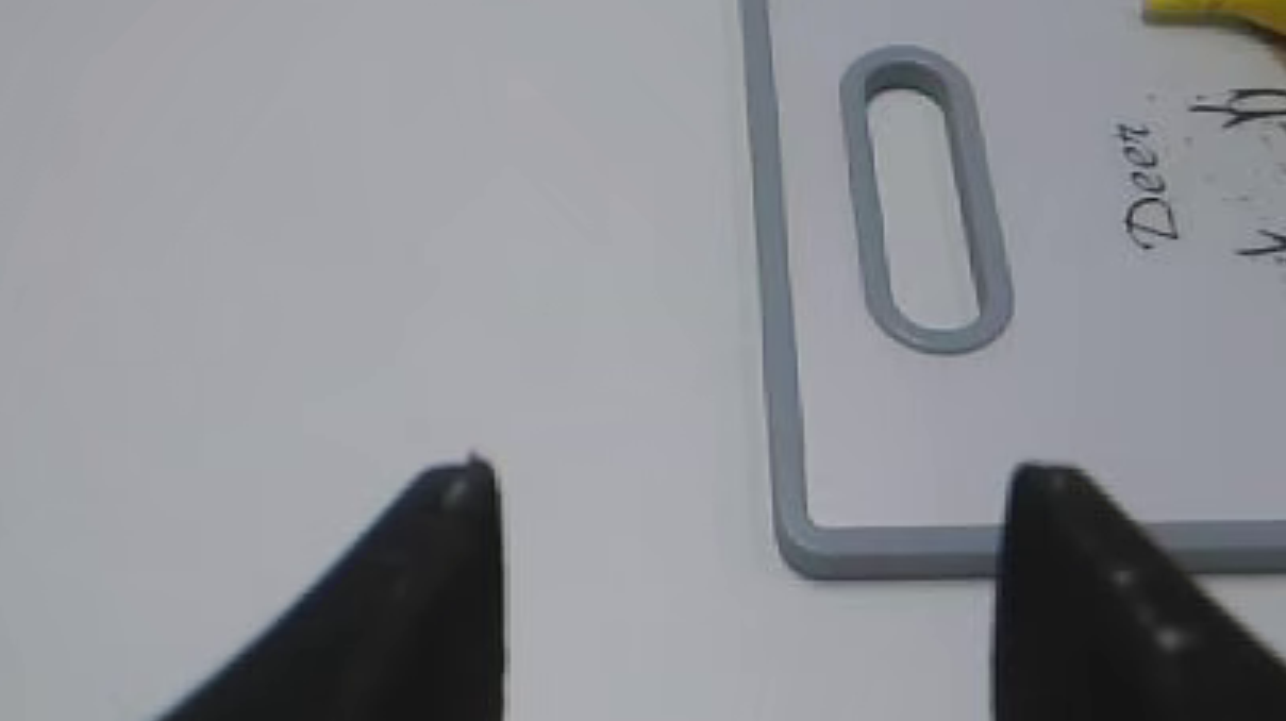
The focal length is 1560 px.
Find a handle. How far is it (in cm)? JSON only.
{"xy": [898, 68], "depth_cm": 48.6}
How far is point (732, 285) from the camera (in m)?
0.43
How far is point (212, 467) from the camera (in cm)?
39.7
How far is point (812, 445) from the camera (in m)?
0.40
